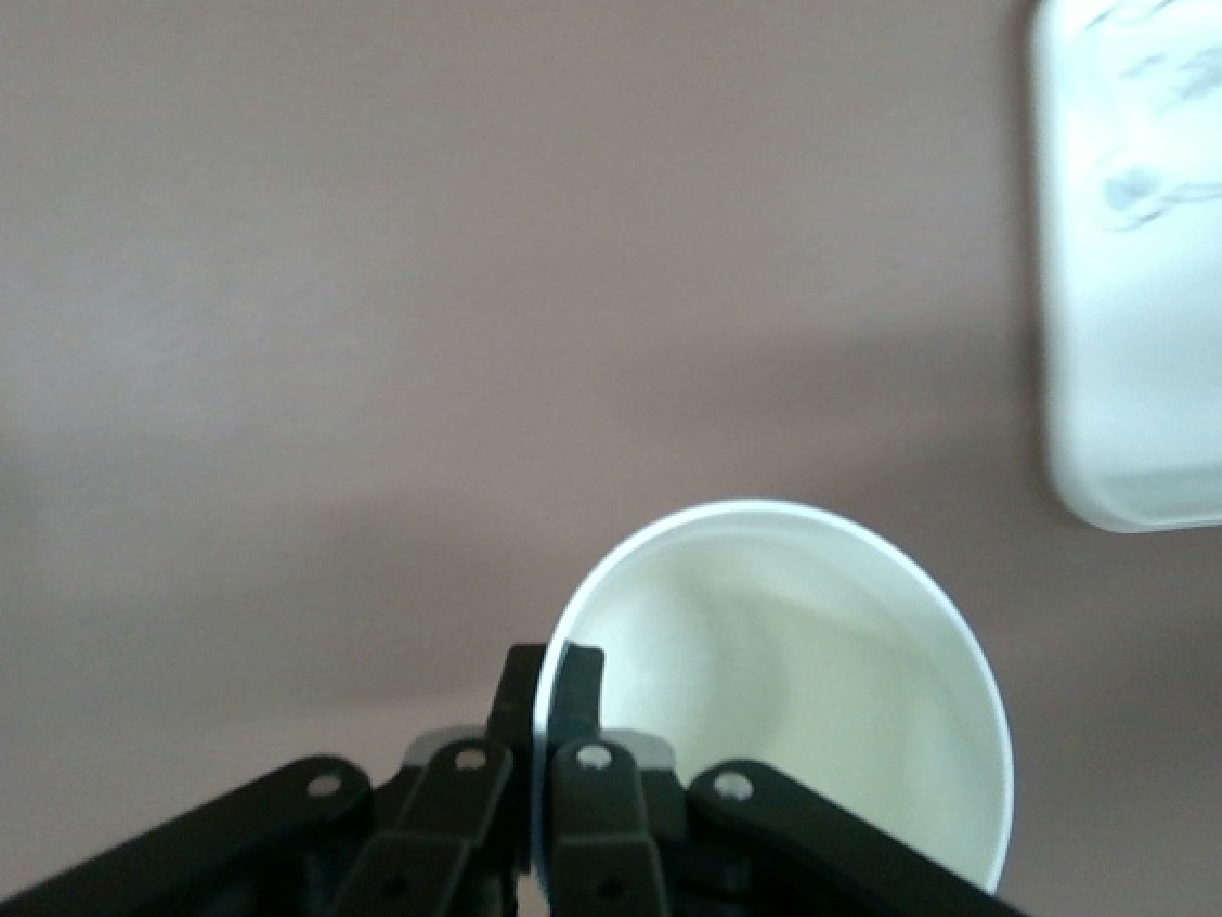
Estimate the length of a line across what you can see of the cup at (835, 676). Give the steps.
True size ≈ 8.3 cm
Endpoints: (576, 590), (1008, 734)
Apparent size = √((1008 - 576)² + (734 - 590)²) = 455 px
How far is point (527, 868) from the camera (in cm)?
12.8
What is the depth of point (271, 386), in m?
0.316
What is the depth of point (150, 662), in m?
0.321
